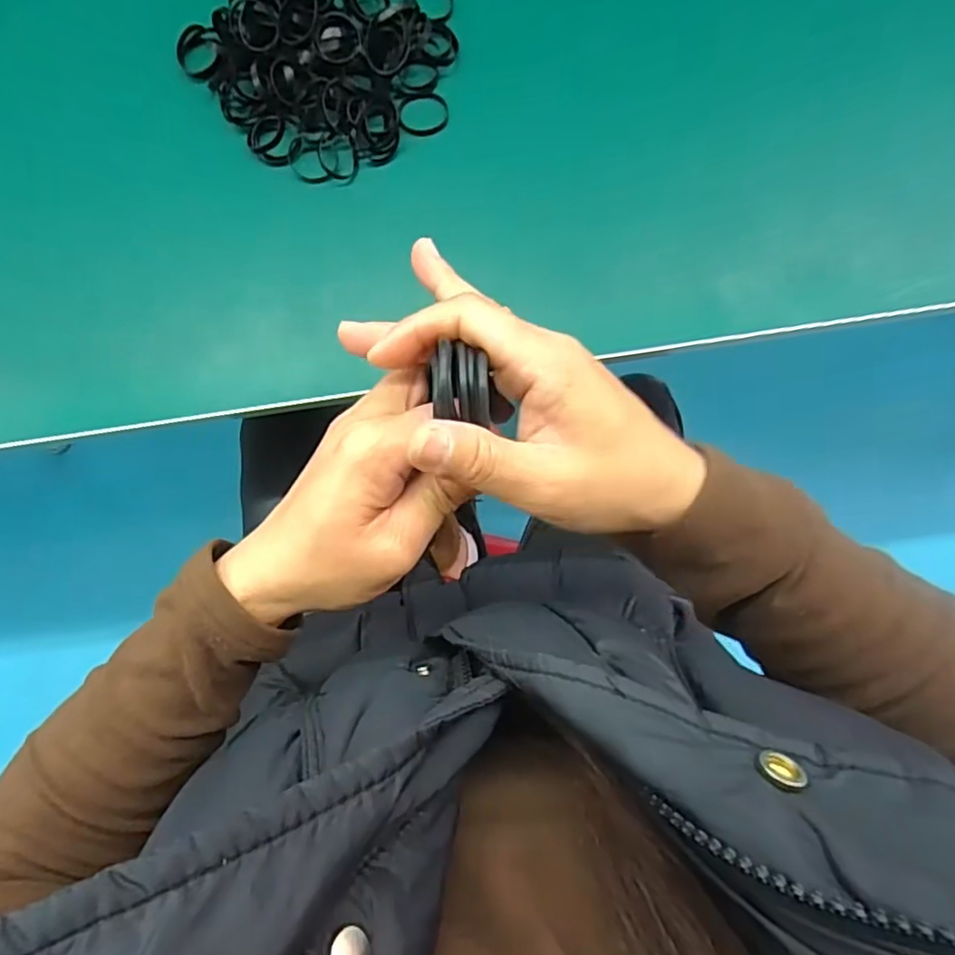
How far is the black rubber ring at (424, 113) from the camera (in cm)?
35.9
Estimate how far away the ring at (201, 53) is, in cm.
36.4
